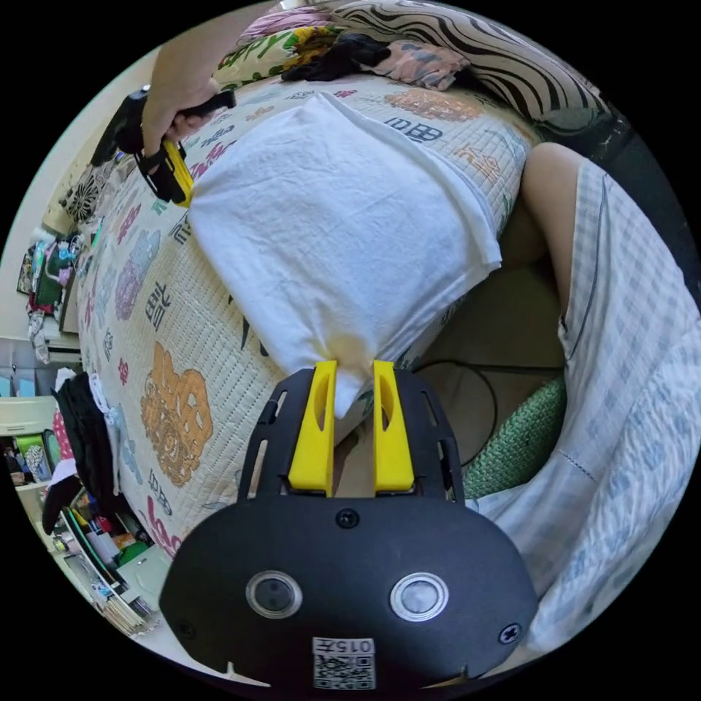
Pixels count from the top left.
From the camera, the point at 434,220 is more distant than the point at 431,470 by 4 inches.
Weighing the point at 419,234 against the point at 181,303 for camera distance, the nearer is the point at 419,234.
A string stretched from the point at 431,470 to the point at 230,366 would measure 7 inches.
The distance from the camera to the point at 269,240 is 6 inches.
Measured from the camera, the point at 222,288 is 7 inches away.
